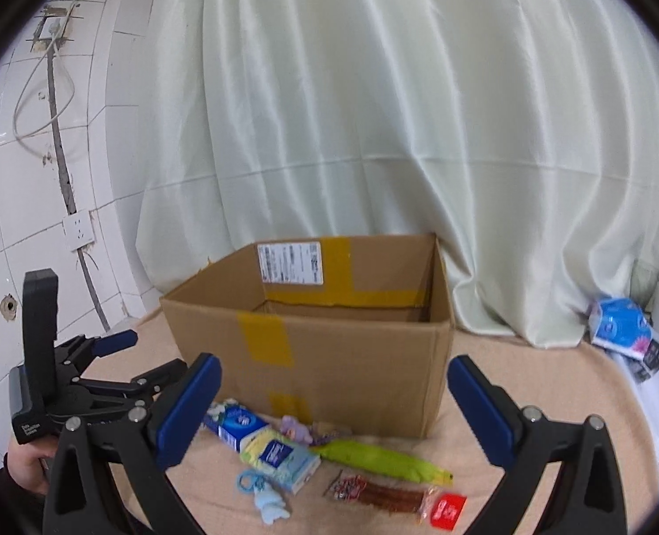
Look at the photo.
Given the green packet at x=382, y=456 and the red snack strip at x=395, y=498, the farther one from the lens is the green packet.
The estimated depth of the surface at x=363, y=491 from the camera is 192 mm.
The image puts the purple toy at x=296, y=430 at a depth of 263 mm.
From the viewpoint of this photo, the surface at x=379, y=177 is 379 mm away.
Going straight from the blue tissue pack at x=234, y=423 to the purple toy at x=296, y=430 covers 72 mm.
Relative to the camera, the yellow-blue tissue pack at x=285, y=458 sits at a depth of 222 mm.
